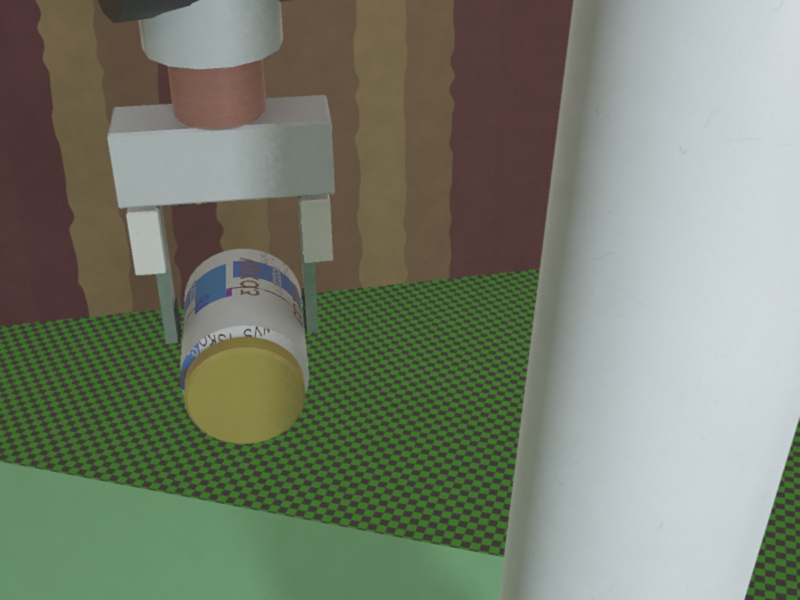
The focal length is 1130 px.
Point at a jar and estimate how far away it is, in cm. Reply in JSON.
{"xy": [243, 347], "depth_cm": 65.3}
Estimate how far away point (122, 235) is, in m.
2.609
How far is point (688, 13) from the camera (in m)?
0.227
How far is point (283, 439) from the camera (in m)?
2.263
